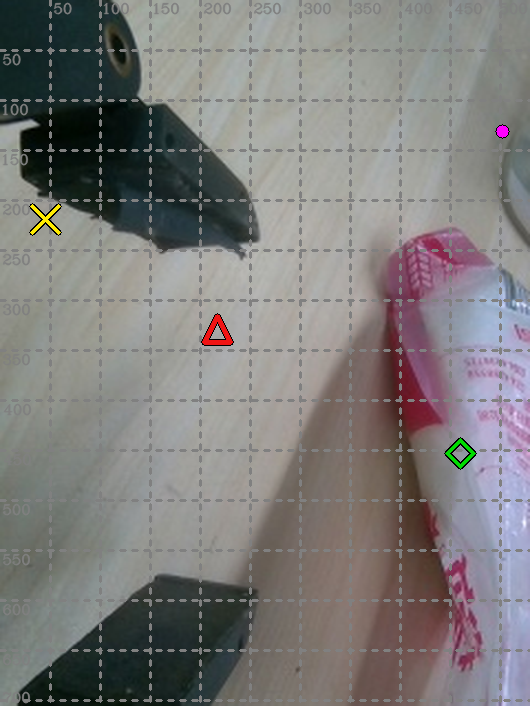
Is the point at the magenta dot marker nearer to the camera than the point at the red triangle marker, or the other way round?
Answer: That would be the point at the red triangle marker.
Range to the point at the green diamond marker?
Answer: 0.140 m or so.
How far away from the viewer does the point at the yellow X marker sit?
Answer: The camera is 0.129 m from the point at the yellow X marker.
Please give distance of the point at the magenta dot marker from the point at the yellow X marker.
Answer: I get 0.260 m.
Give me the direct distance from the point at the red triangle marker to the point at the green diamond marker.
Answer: I get 0.082 m.
